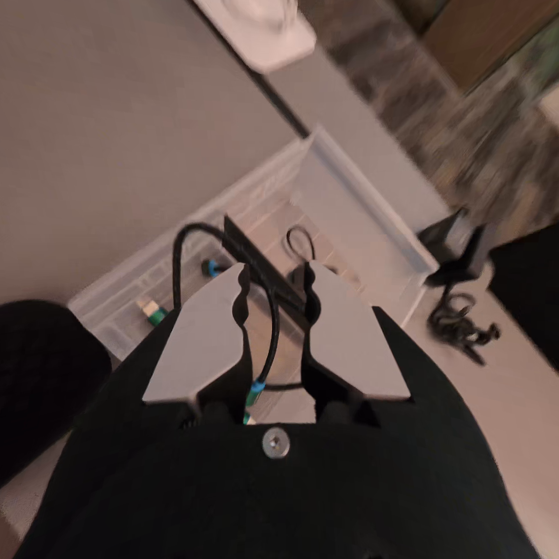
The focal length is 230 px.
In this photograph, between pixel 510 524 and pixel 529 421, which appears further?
pixel 529 421

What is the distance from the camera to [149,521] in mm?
40

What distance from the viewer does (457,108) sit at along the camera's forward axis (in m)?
1.95

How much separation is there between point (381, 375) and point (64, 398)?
10.57 inches

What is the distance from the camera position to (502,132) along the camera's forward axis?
2.12 meters

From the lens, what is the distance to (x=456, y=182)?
1.72 m

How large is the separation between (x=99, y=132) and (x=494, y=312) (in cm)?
75.1

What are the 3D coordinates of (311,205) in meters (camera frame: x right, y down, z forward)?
(0.046, -0.105, 0.335)

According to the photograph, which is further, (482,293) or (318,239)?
(482,293)

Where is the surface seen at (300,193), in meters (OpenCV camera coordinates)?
(0.029, -0.121, 0.332)

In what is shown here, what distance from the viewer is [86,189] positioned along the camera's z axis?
262mm

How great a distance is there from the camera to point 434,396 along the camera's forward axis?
63 mm

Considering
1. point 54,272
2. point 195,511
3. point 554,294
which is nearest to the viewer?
point 195,511

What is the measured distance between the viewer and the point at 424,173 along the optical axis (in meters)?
1.62

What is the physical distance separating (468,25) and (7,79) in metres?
2.73

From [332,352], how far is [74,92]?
412 mm

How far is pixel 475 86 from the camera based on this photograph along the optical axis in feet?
6.22

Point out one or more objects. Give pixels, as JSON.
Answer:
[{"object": "black cable", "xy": [276, 318]}]
